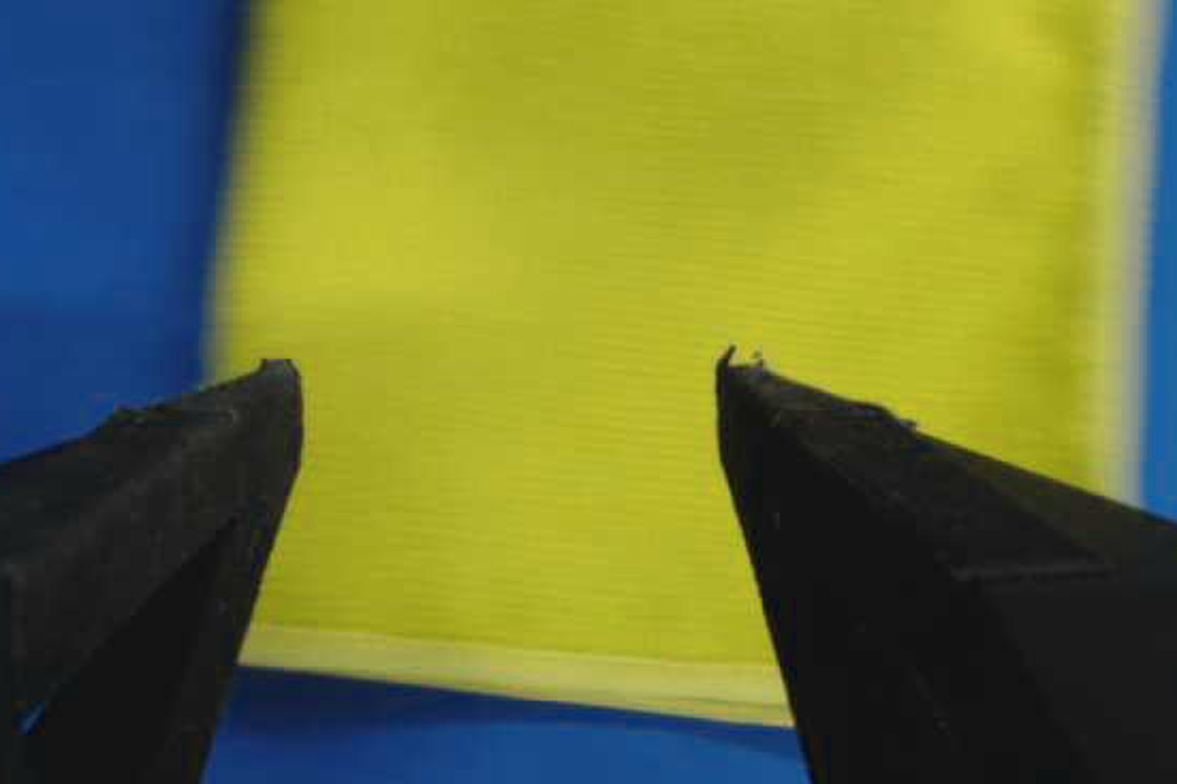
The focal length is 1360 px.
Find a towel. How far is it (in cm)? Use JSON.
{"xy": [695, 167], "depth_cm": 23.4}
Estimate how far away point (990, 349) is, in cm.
23.1
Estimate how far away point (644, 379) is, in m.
0.230
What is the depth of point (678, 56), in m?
0.235
